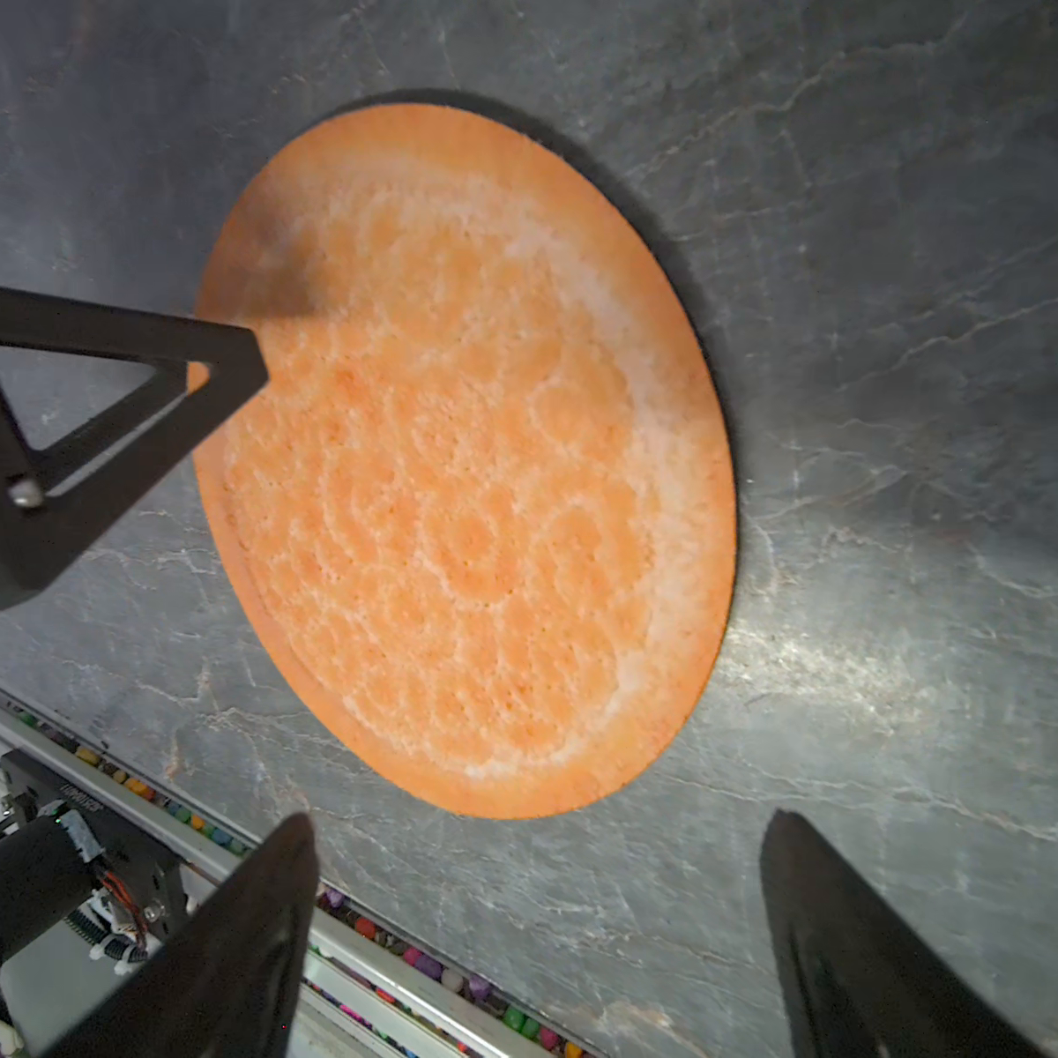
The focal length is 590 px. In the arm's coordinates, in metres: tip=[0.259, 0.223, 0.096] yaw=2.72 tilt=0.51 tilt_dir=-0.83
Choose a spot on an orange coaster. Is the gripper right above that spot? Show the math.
Orange coaster: pixel (465, 487)
Where the gripper would land: (669, 643)
Gap right in the image ~ -0.065 m
Gap up in the image ~ 0.035 m
Image right, in the arm's axes = (cos(yaw), sin(yaw)) = (cos(2.72), sin(2.72)) = (-0.912, 0.409)
Image up, in the arm's axes = (-sin(yaw), cos(yaw)) = (-0.409, -0.912)
Move = gap right * image right + gap up * image up = -0.065 * (-0.912, 0.409) + 0.035 * (-0.409, -0.912) = (0.045, -0.059) m
Target = tip + move = (0.259, 0.223) + (0.045, -0.059) = (0.304, 0.164) m
Length of the move = sqrt(0.045**2 + (-0.059)**2) = 0.074 m
Lined up (within 0.02 m)? 0.074 >= 0.02, so no
